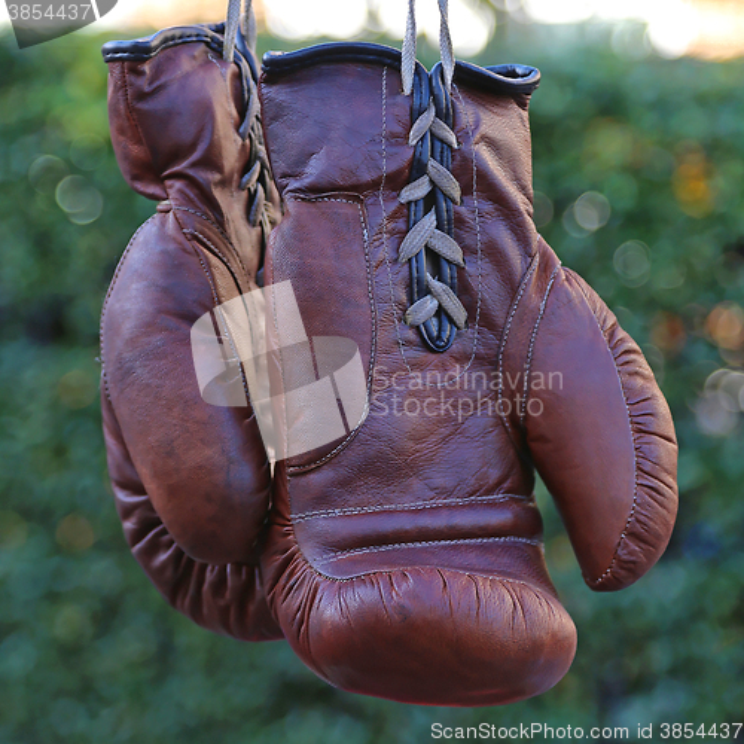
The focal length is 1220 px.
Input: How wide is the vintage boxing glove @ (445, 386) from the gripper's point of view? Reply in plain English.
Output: From the image, the width of the vintage boxing glove @ (445, 386) is estimated at 15.7 cm.
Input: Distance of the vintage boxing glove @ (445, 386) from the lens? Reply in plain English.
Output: The estimated depth of the vintage boxing glove @ (445, 386) from the camera is 52.2 cm.
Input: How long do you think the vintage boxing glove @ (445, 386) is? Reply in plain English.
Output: Taking its longest dimension, the vintage boxing glove @ (445, 386) measures about 29.0 cm.
